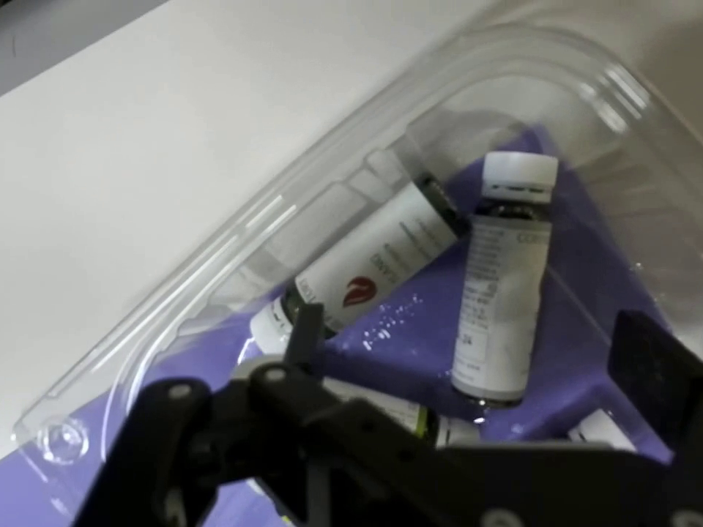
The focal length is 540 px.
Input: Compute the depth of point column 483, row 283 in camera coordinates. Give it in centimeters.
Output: 17.5cm
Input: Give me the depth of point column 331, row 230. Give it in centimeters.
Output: 19.4cm
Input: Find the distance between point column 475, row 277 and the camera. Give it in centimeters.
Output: 17.7cm
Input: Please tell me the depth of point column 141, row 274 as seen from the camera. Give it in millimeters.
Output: 206mm
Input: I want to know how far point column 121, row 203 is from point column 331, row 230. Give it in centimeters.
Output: 8.0cm
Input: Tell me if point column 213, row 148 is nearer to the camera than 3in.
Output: no
